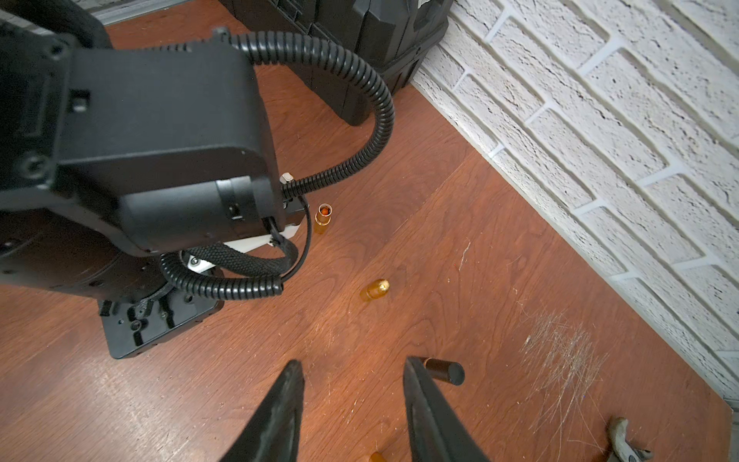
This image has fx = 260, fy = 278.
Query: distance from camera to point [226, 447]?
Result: About 0.264 m.
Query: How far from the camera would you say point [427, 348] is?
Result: About 0.345 m.
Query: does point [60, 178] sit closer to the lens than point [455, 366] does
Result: Yes.
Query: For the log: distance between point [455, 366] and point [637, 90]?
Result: About 0.396 m.
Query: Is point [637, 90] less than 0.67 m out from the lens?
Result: Yes.
